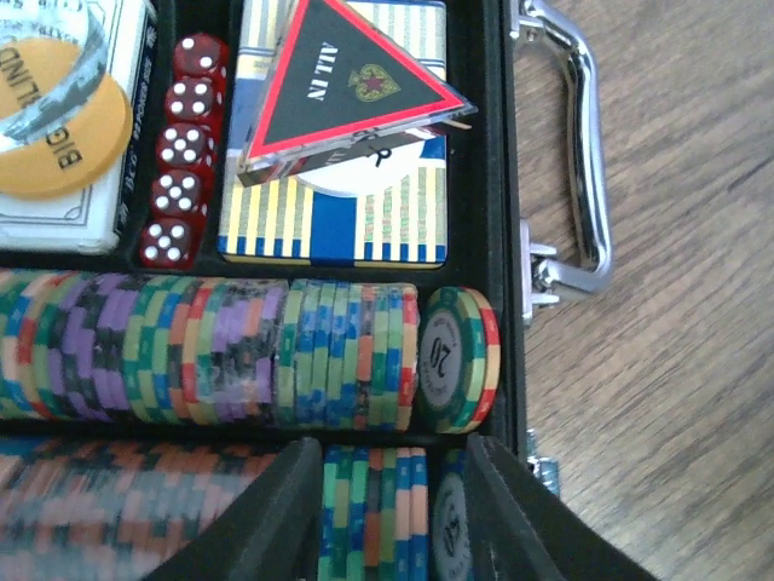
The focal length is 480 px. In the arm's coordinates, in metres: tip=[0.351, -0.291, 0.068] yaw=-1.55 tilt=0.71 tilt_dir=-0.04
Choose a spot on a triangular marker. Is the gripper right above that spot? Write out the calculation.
Triangular marker: pixel (342, 84)
Where the gripper would land: (391, 461)
Error right in the image ~ -0.012 m
Error up in the image ~ 0.100 m
Image right, in the arm's axes = (cos(yaw), sin(yaw)) = (cos(-1.55), sin(-1.55)) = (0.021, -1.000)
Image up, in the arm's axes = (-sin(yaw), cos(yaw)) = (1.000, 0.021)
Move = error right * image right + error up * image up = -0.012 * (0.021, -1.000) + 0.100 * (1.000, 0.021) = (0.100, 0.014) m
Goal = tip + move = (0.351, -0.291) + (0.100, 0.014) = (0.451, -0.277) m
Length of the move = sqrt(0.100**2 + 0.014**2) = 0.101 m
Lined up (within 0.02 m)? 0.101 >= 0.02, so no
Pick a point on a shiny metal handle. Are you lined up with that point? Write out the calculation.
Shiny metal handle: pixel (536, 23)
Where the gripper would land: (391, 461)
Error right in the image ~ 0.051 m
Error up in the image ~ 0.138 m
Image right, in the arm's axes = (cos(yaw), sin(yaw)) = (cos(-1.55), sin(-1.55)) = (0.021, -1.000)
Image up, in the arm's axes = (-sin(yaw), cos(yaw)) = (1.000, 0.021)
Move = error right * image right + error up * image up = 0.051 * (0.021, -1.000) + 0.138 * (1.000, 0.021) = (0.139, -0.048) m
Goal = tip + move = (0.351, -0.291) + (0.139, -0.048) = (0.490, -0.339) m
Length of the move = sqrt(0.139**2 + (-0.048)**2) = 0.147 m
Lined up (within 0.02 m)? 0.147 >= 0.02, so no
